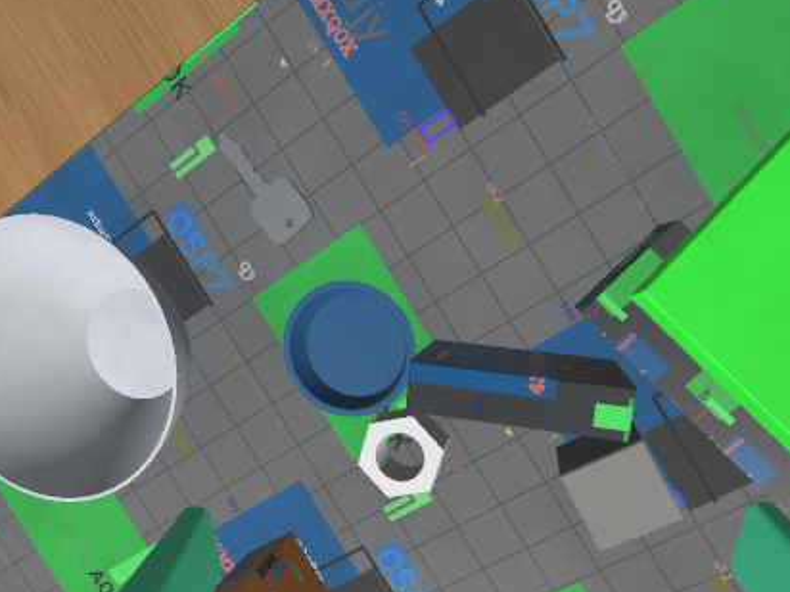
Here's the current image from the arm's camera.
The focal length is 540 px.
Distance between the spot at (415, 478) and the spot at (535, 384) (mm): 75
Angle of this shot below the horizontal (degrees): 75
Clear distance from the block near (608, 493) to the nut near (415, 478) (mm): 45
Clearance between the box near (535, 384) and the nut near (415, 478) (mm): 12
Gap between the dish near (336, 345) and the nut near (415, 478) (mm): 3
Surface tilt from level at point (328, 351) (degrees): 0
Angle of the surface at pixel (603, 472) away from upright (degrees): 89
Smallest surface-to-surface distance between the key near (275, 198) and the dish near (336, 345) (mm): 27
